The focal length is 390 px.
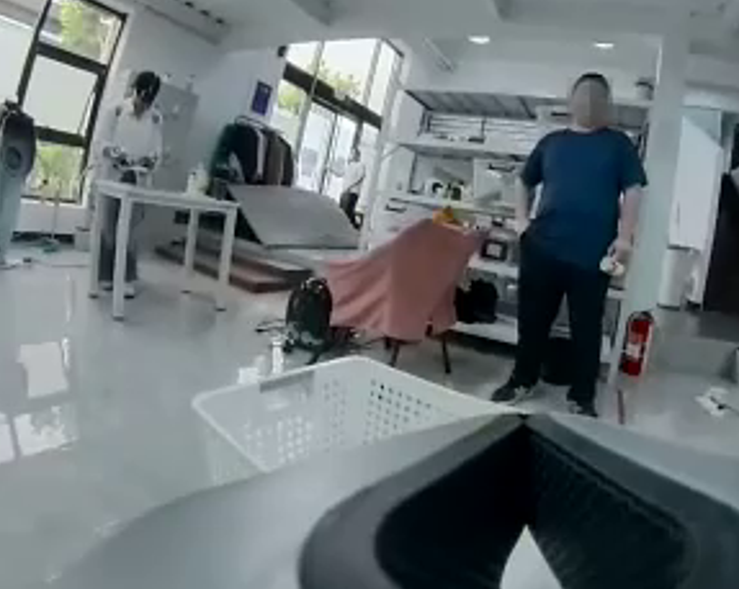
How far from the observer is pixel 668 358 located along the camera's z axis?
2412mm

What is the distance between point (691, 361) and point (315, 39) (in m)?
4.890

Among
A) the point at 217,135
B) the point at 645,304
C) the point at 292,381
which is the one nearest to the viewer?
the point at 292,381

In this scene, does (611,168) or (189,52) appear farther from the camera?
(189,52)

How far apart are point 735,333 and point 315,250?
4.559 meters

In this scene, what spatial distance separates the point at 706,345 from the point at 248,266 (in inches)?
166.17

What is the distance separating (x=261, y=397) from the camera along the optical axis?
1.601 ft

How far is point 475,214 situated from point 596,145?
1.241 metres

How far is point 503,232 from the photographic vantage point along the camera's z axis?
8.550ft

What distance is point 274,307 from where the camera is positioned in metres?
3.387

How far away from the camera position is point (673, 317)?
114.43 inches

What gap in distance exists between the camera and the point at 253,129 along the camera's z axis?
5.279 m

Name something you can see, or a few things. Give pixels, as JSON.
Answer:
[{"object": "basket", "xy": [325, 407]}]

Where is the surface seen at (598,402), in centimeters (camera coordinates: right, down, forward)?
(123.9, 67.3, 193.3)

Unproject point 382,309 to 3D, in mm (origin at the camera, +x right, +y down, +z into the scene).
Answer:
(60, 75, 1925)

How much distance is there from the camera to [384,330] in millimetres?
1929

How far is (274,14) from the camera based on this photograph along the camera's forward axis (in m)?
4.059

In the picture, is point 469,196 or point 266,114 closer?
point 469,196
